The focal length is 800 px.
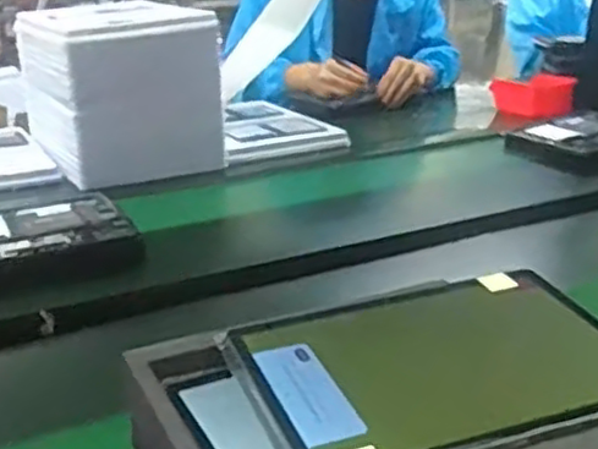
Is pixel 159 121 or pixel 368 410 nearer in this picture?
pixel 368 410

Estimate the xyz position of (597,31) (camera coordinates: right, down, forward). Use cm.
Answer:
(55.0, -35.7, 150.5)

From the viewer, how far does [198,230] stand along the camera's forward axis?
1.053m

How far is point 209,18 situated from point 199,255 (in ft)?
1.195

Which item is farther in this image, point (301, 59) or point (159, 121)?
point (301, 59)

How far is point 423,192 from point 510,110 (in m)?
0.362

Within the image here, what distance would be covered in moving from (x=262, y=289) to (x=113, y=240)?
0.193 metres

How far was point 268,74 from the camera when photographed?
1626 mm

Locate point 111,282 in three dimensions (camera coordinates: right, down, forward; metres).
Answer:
(-0.234, 0.072, 0.987)

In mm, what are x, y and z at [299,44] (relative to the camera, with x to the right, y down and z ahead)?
(-1, -367, 1632)

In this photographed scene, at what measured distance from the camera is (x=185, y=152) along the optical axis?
1.209 metres

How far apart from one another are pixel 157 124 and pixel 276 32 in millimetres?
317

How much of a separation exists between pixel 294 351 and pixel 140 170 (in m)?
0.720

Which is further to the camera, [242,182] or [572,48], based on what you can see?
[572,48]

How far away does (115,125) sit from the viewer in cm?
115.1

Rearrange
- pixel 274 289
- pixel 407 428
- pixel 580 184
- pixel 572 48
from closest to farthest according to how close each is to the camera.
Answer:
pixel 407 428, pixel 274 289, pixel 580 184, pixel 572 48

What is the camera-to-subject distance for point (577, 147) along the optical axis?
4.413ft

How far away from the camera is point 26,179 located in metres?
1.185

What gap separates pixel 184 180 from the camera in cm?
121.8

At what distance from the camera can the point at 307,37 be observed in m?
1.628

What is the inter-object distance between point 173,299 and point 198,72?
1.341 ft

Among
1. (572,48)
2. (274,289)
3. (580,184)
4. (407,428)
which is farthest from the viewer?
(572,48)

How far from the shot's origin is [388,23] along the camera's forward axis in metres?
1.701
